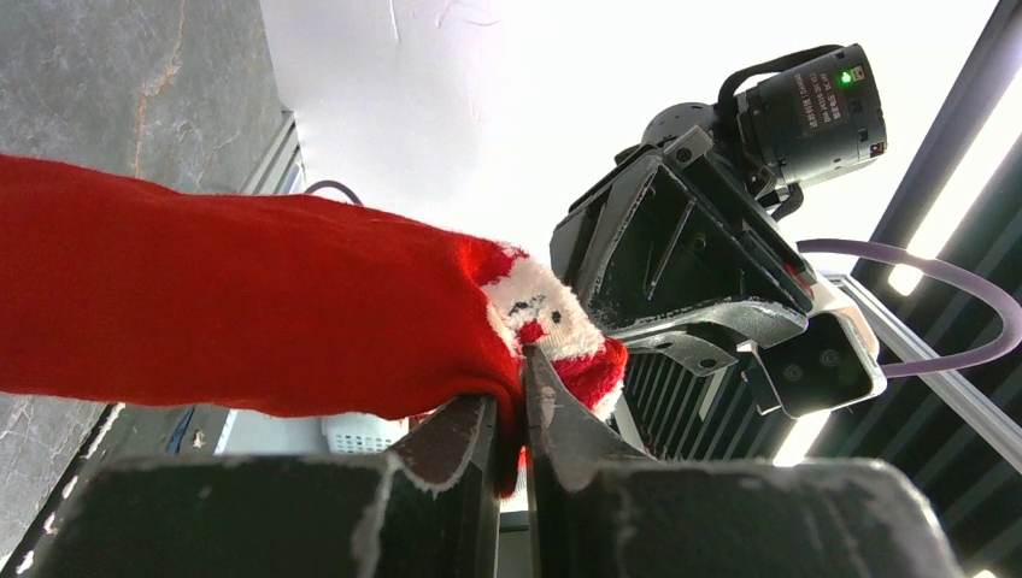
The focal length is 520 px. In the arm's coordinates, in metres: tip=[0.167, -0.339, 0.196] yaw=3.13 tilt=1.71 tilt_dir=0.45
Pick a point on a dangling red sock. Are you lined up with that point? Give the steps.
Dangling red sock: pixel (279, 306)
Going straight down, the gripper lands: left of the image
Gap right in the image ≈ 0.007 m
Gap up in the image ≈ -0.024 m
Image right, in the arm's axes = (cos(yaw), sin(yaw)) = (cos(3.13), sin(3.13)) = (-1.000, 0.012)
Image up, in the arm's axes = (-sin(yaw), cos(yaw)) = (-0.012, -1.000)
Move = gap right × image right + gap up × image up = 0.007 × (-1.000, 0.012) + (-0.024) × (-0.012, -1.000) = (-0.007, 0.024) m
Goal = tip + move = (0.167, -0.339) + (-0.007, 0.024) = (0.160, -0.315) m
Length of the move = √((-0.007)² + 0.024²) = 0.025 m
Lined up (within 0.02 m)? 0.025 ≥ 0.02, so no
